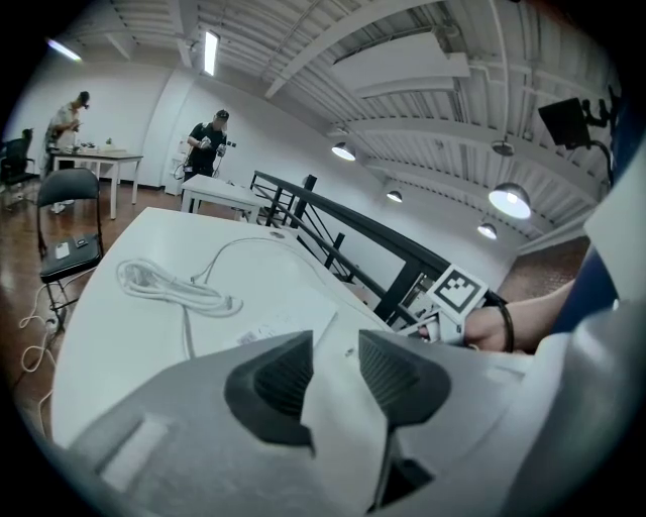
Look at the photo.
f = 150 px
Compare the depth of point [358, 136] and point [236, 233]. Which is farther?
1) point [236, 233] 2) point [358, 136]
Answer: 2) point [358, 136]
Need to know the nearer one: point [320, 186] or point [196, 236].
1) point [320, 186] 2) point [196, 236]
Answer: 2) point [196, 236]
does point [428, 173] sit further than 20 feet away from the lens
1) Yes 2) No
Answer: 2) No
Quick one: point [366, 160] or point [290, 125], which is farther out from the camera?
1) point [290, 125] 2) point [366, 160]
Answer: 2) point [366, 160]
